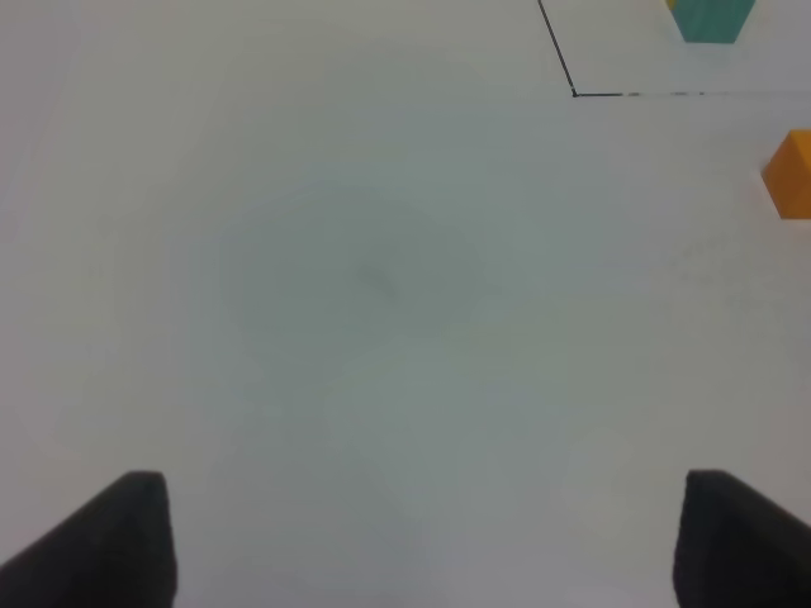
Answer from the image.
Determine whether the orange block is within 0.22 m of the end-effector fingertips. no
